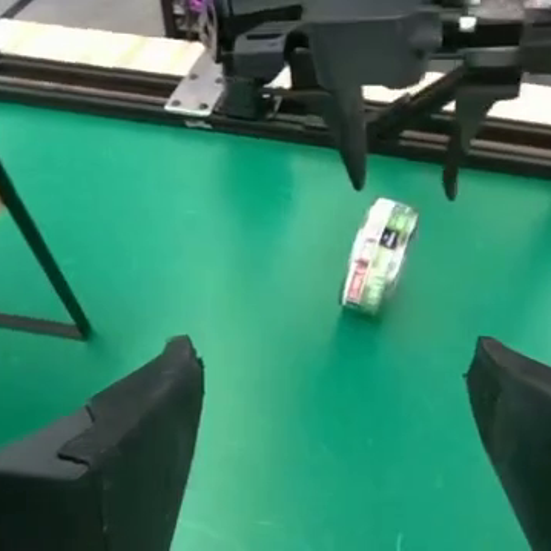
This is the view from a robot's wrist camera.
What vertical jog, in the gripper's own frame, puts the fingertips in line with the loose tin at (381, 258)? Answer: 47 mm down
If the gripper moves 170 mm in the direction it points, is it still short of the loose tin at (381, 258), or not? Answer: Yes
